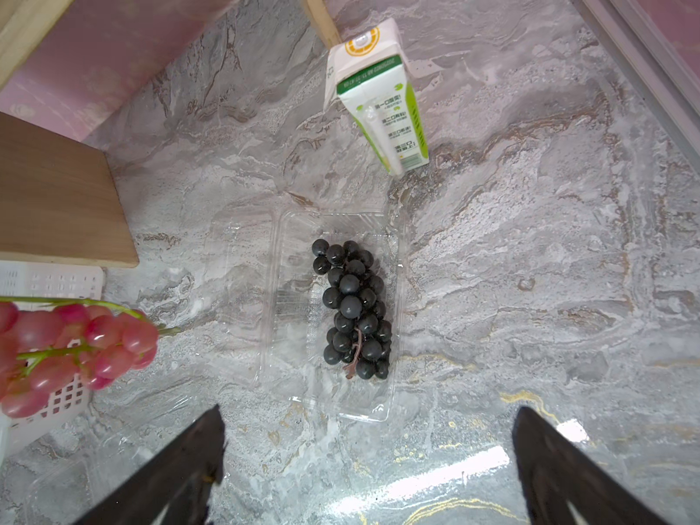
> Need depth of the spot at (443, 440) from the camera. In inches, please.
The spot at (443, 440) sits about 10.8 in away.
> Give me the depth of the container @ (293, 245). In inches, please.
The depth is 13.8 in.
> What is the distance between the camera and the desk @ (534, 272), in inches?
Looks like 10.2 in.
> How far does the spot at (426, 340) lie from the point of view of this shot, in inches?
That's 11.3 in.
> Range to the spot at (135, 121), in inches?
The camera is 18.5 in from the spot at (135, 121).
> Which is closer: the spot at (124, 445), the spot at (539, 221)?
The spot at (539, 221).
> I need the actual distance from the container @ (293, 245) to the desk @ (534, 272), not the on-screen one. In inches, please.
Approximately 9.9 in.
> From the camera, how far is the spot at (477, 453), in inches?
The spot at (477, 453) sits about 10.4 in away.
